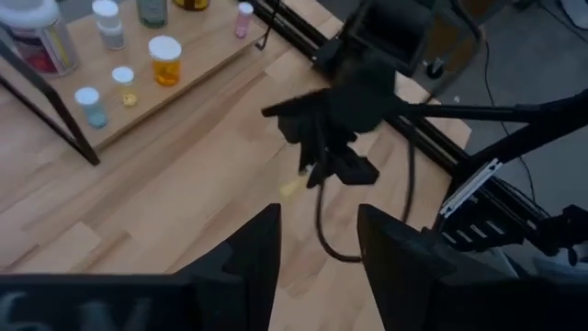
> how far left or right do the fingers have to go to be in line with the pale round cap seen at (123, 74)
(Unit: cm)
left: 24.5
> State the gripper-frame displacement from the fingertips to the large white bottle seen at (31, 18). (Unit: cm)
left: 32.5, then up: 10.3, then forward: 29.2
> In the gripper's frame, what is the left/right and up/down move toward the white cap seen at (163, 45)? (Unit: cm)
left: 20.6, then up: 7.7
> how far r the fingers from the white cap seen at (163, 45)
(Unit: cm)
43.4
